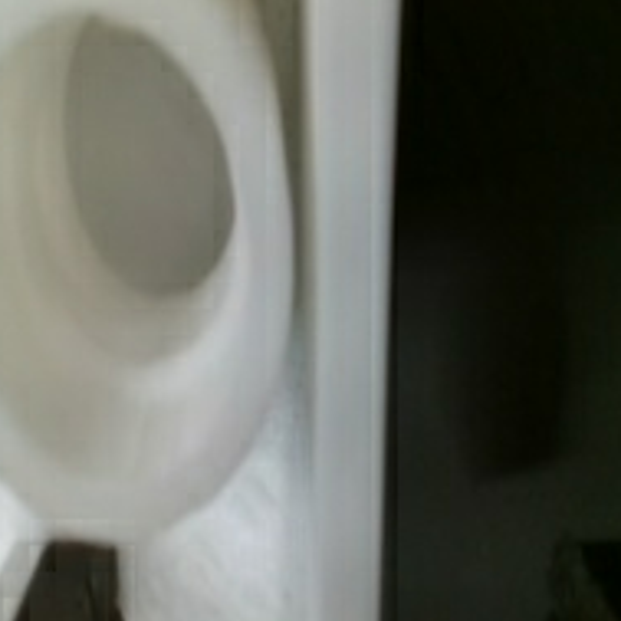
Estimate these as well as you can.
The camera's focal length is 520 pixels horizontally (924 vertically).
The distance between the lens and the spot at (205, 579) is 91mm.
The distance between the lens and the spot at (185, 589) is 91mm.
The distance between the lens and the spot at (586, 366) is 90mm.
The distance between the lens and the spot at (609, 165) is 81mm.
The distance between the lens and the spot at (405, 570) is 96mm.
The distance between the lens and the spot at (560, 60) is 76mm.
